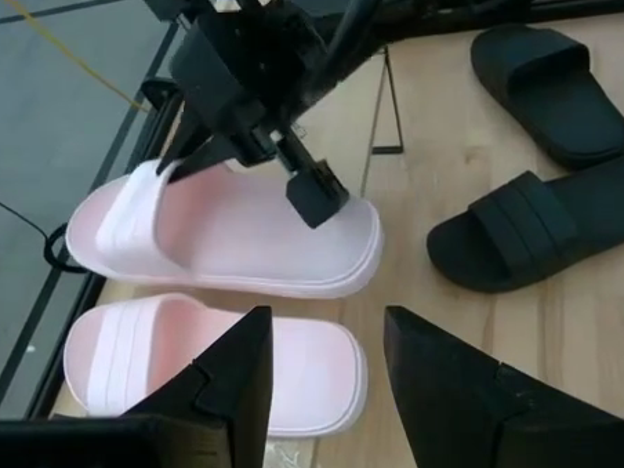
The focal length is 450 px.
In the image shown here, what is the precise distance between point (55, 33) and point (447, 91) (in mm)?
3073

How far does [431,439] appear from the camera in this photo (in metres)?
0.080

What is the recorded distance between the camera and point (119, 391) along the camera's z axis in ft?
0.976

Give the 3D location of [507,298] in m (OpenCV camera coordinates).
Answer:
(0.192, 0.064, 0.450)

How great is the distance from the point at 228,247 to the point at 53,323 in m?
1.744

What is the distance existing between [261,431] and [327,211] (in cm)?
19.6

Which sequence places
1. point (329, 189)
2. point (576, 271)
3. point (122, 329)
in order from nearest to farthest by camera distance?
1. point (329, 189)
2. point (122, 329)
3. point (576, 271)

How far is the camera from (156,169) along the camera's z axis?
32.7 cm

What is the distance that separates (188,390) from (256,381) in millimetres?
13

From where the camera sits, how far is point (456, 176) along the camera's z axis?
535 millimetres

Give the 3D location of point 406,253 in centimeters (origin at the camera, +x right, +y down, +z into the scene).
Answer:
(10.4, 2.2, 50.4)

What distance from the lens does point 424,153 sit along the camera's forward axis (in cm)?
56.2

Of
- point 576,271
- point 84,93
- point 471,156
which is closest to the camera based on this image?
point 576,271

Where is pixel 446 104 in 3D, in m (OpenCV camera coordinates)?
(0.173, -0.168, 0.591)

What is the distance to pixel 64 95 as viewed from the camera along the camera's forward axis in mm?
2473

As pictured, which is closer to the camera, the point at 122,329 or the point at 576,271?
the point at 122,329

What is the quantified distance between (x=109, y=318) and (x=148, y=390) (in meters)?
0.081

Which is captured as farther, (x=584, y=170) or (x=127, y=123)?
(x=127, y=123)

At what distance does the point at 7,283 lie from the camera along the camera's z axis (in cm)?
190.6

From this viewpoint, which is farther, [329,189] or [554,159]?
[554,159]

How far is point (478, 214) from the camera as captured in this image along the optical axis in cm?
44.7

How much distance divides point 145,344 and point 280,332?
0.095 m

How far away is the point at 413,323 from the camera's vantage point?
9.3cm
